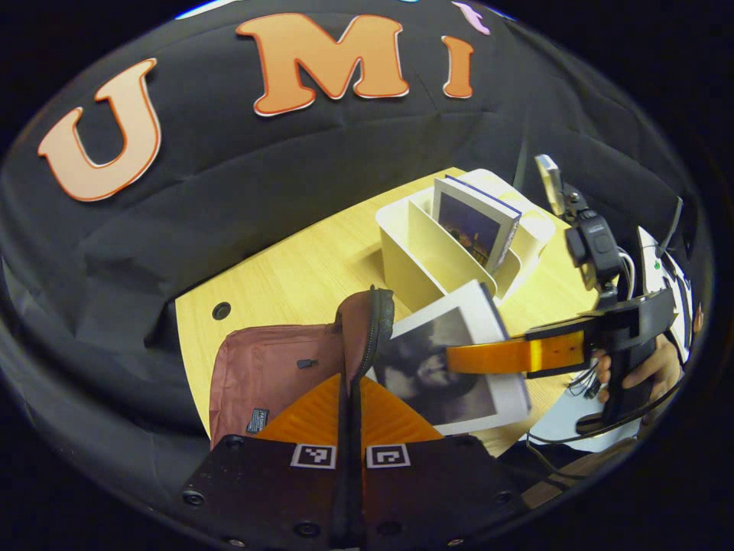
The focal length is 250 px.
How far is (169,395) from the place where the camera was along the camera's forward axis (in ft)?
1.438

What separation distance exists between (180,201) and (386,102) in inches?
20.76

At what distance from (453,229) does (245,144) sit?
43.5 centimetres

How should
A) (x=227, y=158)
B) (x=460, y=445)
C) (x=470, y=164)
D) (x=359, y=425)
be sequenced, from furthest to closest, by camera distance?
1. (x=470, y=164)
2. (x=227, y=158)
3. (x=359, y=425)
4. (x=460, y=445)

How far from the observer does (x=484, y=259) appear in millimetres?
399

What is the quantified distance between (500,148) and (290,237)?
1061 mm

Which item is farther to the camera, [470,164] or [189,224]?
[470,164]

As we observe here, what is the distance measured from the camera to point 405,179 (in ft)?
2.464

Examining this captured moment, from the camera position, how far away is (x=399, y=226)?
46.6cm

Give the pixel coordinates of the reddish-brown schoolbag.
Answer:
(266, 367)

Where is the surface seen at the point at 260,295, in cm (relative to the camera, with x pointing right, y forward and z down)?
(-25.2, 54.1, 5.2)

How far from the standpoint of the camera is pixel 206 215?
1.416 ft

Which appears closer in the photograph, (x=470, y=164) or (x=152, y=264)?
(x=152, y=264)

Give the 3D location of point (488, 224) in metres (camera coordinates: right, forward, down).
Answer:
(0.195, 0.350, -0.091)

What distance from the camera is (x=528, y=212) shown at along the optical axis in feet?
1.502

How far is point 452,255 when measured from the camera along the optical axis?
42.2 centimetres

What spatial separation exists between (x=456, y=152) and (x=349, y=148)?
0.483 m

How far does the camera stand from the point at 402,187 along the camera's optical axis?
31.03 inches
